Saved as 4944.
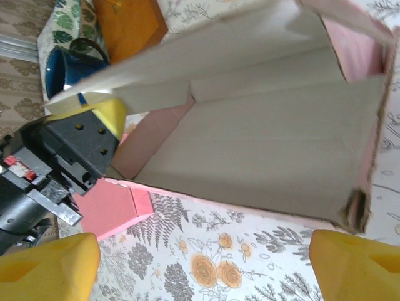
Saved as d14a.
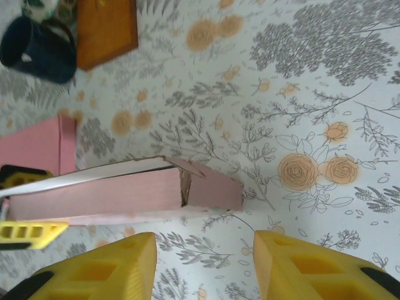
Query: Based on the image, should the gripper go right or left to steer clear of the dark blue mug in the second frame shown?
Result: right
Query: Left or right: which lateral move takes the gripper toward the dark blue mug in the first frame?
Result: left
